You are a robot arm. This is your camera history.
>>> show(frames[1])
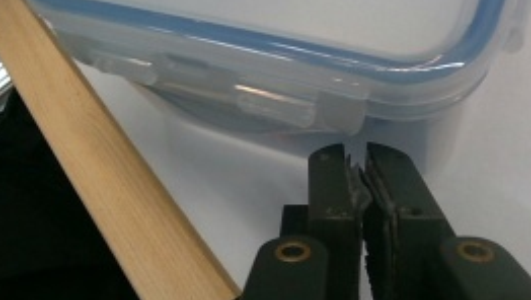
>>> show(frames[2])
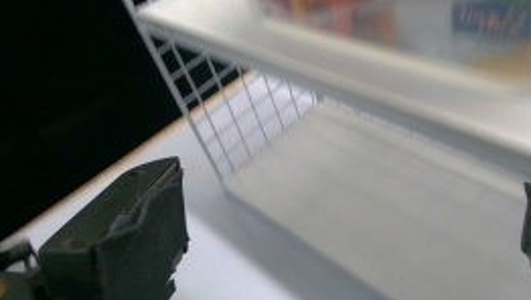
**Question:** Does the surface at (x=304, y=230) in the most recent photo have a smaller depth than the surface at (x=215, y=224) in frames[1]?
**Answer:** no

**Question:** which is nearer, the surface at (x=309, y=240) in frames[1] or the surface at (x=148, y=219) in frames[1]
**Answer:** the surface at (x=309, y=240) in frames[1]

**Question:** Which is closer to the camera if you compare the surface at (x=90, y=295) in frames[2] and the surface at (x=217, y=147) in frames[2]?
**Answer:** the surface at (x=90, y=295) in frames[2]

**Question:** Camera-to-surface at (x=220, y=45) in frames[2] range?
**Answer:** 0.276 m

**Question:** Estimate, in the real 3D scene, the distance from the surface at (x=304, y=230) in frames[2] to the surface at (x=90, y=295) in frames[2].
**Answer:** 0.323 m

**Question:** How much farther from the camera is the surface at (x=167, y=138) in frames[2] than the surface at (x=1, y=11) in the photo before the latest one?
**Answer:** 0.331 m

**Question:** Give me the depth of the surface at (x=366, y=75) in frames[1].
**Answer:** 0.090 m

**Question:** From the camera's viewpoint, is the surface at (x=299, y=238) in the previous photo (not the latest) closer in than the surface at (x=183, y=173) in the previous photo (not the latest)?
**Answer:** yes

